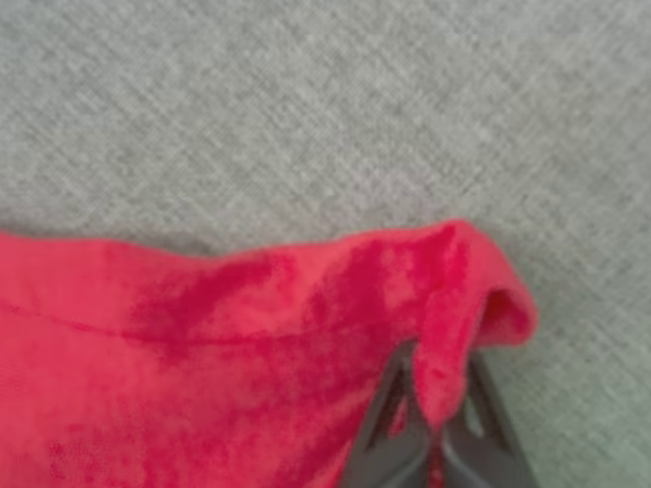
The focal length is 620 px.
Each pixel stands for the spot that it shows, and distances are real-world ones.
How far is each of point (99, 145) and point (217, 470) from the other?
0.052 metres

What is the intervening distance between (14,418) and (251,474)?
3.5 cm

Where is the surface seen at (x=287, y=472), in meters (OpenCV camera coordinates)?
(-0.006, 0.034, 0.090)

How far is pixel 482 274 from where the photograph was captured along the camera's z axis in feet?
0.276

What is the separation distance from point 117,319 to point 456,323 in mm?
48

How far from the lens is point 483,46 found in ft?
0.314

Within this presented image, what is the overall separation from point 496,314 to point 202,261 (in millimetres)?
43

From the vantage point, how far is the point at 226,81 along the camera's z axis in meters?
0.100

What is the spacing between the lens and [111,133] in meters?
0.101

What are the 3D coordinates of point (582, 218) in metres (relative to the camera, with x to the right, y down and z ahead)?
(0.039, -0.004, 0.091)

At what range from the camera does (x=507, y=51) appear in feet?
0.313

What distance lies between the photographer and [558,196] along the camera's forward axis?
0.092 meters

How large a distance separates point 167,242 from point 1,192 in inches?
1.03

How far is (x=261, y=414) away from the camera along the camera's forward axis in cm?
9.1

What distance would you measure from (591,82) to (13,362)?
9.6 cm

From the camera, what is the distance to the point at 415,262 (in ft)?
0.293

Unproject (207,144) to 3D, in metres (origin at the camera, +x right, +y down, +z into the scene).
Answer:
(-0.017, -0.015, 0.099)

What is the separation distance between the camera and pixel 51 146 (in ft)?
0.334
